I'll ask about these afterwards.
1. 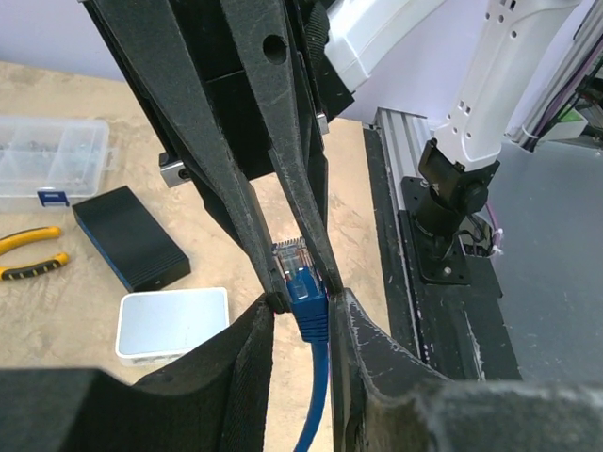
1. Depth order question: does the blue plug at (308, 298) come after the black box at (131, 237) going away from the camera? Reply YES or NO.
NO
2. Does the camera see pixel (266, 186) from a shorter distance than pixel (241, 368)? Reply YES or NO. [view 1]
NO
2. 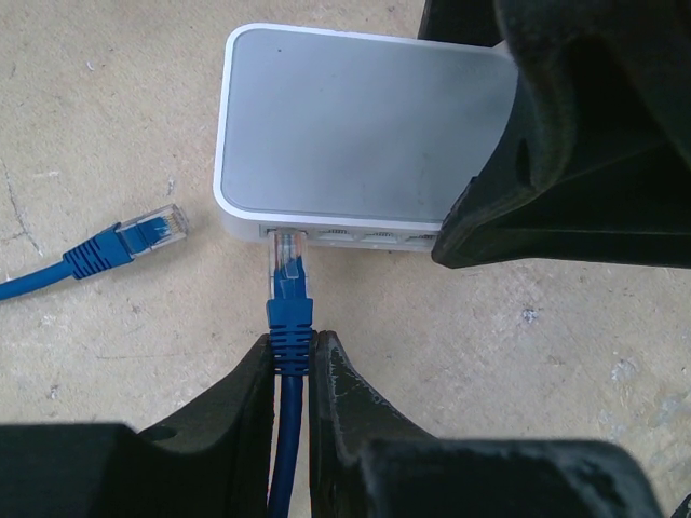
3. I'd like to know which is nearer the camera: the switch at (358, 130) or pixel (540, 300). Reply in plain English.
Comparing how far the switch at (358, 130) and pixel (540, 300) are from the camera, the nearer is the switch at (358, 130).
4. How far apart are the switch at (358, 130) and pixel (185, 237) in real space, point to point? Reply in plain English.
A string stretched from the switch at (358, 130) to pixel (185, 237) would measure 0.081 m.
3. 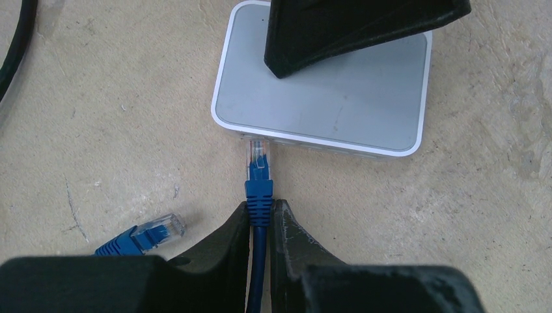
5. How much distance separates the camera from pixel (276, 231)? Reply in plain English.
Judging by eye, pixel (276, 231) is 0.106 m from the camera.
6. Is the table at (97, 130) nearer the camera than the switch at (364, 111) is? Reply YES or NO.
NO
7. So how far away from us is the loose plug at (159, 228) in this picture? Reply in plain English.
The loose plug at (159, 228) appears at a camera distance of 0.133 m.
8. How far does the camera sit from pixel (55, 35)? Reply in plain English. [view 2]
In camera coordinates, pixel (55, 35) has a depth of 0.180 m.
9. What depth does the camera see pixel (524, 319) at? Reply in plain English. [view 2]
The camera depth at pixel (524, 319) is 0.191 m.
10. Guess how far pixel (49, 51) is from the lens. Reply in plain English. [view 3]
Pixel (49, 51) sits 0.168 m from the camera.
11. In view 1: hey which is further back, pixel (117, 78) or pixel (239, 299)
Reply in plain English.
Out of pixel (117, 78) and pixel (239, 299), the one further from the camera is pixel (117, 78).
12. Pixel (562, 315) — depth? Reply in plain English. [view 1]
Looking through the camera, pixel (562, 315) is about 0.507 m away.
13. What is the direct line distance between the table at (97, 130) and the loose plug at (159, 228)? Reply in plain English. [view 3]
The table at (97, 130) and the loose plug at (159, 228) are 0.074 m apart.
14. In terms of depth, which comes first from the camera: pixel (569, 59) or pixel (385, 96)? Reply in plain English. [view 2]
Comparing pixel (569, 59) and pixel (385, 96), the smaller distance from the camera belongs to pixel (569, 59).
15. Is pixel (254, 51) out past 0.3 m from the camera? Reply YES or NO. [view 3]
NO
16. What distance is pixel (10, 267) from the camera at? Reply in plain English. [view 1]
Relative to the camera, pixel (10, 267) sits at a depth of 0.430 m.
